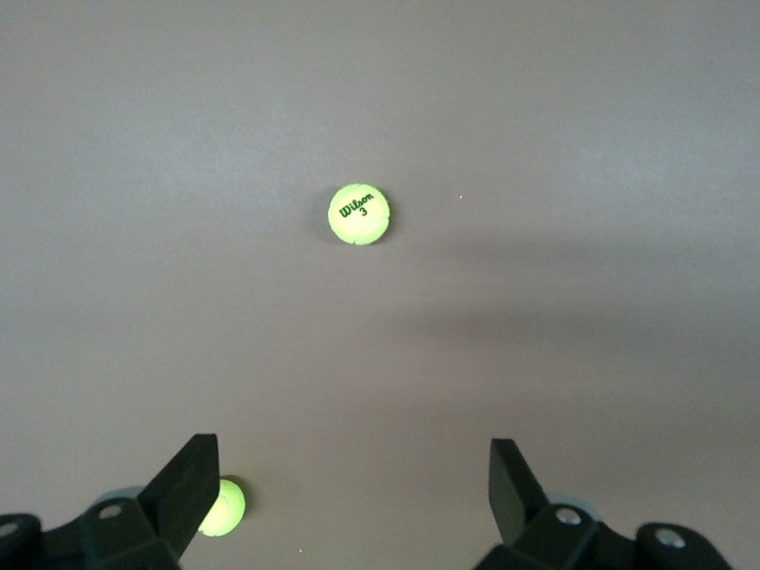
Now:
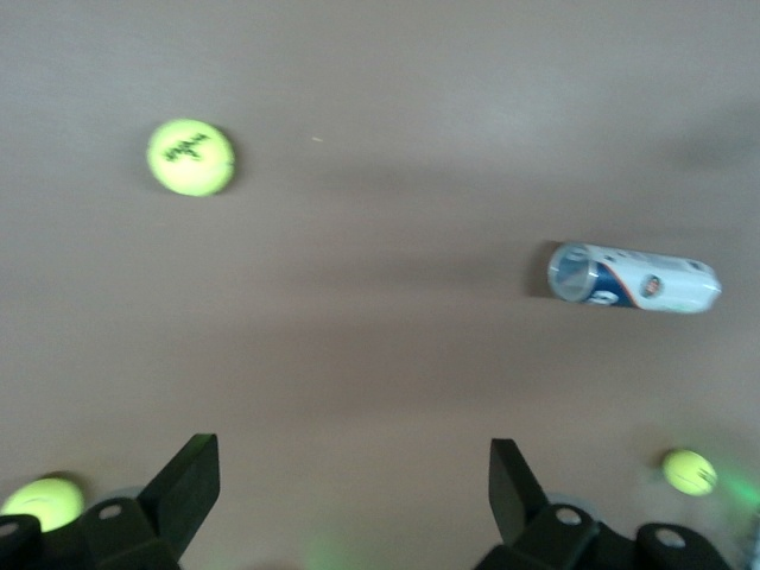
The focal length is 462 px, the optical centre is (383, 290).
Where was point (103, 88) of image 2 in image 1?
[296, 163]
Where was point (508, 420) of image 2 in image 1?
[649, 480]
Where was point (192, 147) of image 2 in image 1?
[362, 205]
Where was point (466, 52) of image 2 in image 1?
[598, 116]
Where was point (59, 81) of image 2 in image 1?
[267, 160]
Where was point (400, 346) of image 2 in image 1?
[532, 388]
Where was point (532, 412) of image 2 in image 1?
[677, 474]
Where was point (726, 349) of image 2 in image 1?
out of view
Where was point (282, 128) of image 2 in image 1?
[430, 189]
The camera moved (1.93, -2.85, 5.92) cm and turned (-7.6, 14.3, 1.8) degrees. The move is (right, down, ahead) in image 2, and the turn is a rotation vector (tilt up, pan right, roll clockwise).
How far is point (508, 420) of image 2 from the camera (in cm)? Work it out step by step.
In image 1: (649, 480)
Lens distortion: small
With the camera's turn undone = (649, 480) rotated by (7.6, -14.3, -1.8) degrees = (509, 391)
Disparity in y = 391 − 420 = -29 px
Pixels from centre = 391 − 290 = 101 px
Depth = (focal length × move down − pixels from centre × move ahead) / disparity = (462 × (-2.85) − 101 × 5.92) / (-29) = (-1316.7 − 597.92) / (-29) = -1914.62 / (-29) = 66.0 cm
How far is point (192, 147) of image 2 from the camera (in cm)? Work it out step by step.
In image 1: (362, 205)
Lens distortion: small
With the camera's turn undone = (362, 205) rotated by (7.6, -14.3, -1.8) degrees = (236, 137)
Disparity in x = 236 − 192 = 44 px
Pixels from centre = 236 − 383 = -147 px
Depth = (focal length × move right − pixels from centre × move ahead) / disparity = (462 × 1.93 − (-147) × 5.92) / 44 = (891.66 − (-870.24)) / 44 = 1761.9 / 44 = 40.0 cm
